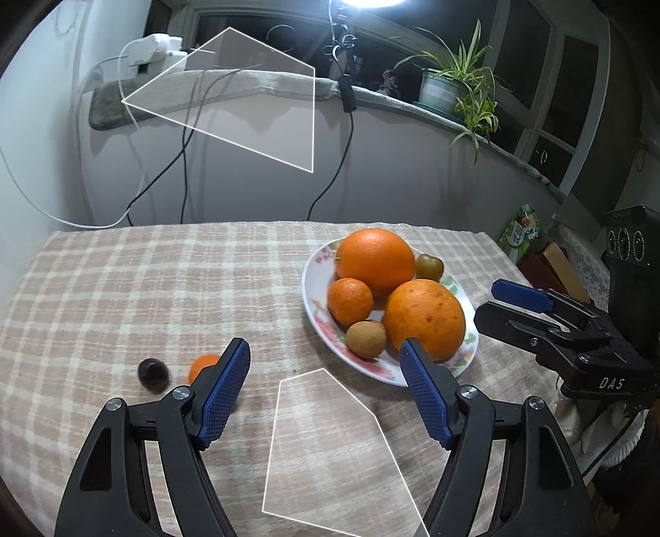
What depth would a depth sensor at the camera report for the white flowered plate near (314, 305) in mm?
198 mm.

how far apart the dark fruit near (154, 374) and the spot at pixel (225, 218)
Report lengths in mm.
377 mm.

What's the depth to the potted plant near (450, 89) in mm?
410 mm.

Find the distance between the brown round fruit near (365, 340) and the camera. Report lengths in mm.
169 mm.

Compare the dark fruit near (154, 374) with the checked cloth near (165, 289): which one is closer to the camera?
The dark fruit.

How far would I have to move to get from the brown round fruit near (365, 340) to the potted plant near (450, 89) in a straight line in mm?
583 mm.

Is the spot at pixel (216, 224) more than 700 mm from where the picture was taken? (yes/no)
No.

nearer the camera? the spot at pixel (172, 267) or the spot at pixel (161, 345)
The spot at pixel (161, 345).

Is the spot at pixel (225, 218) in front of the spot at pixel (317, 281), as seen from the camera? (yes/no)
No.

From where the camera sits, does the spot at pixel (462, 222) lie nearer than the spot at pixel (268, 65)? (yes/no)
No.

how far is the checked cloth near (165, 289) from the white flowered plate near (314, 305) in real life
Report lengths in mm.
143 mm.

